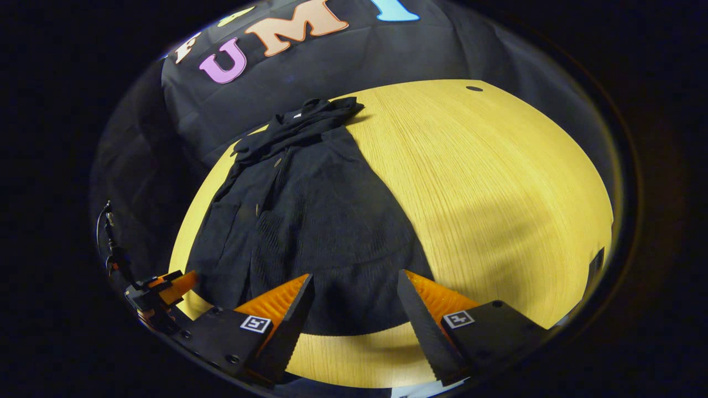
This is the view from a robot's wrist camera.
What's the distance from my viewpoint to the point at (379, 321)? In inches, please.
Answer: Roughly 5.1 inches from the viewpoint.
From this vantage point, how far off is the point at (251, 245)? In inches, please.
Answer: Depth: 8.3 inches.
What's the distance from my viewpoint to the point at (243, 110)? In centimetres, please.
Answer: Roughly 62.7 centimetres from the viewpoint.
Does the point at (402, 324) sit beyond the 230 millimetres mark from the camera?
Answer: No
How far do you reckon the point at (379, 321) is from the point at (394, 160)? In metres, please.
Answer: It's about 0.219 metres.
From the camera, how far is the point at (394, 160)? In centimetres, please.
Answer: Around 23.5 centimetres.
